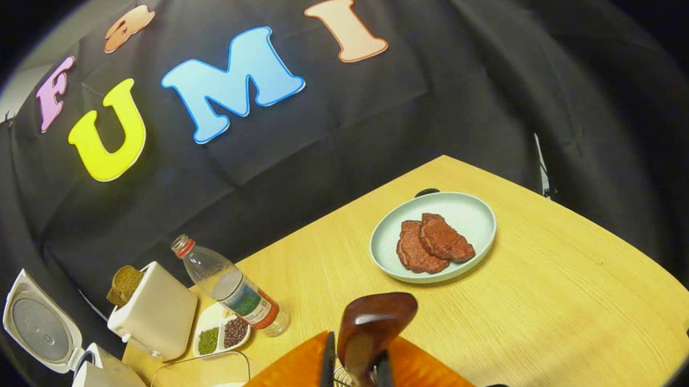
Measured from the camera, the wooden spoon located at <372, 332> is 0.09 meters away.
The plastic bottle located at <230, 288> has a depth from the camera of 0.29 meters.
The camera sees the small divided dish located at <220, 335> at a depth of 0.36 meters.
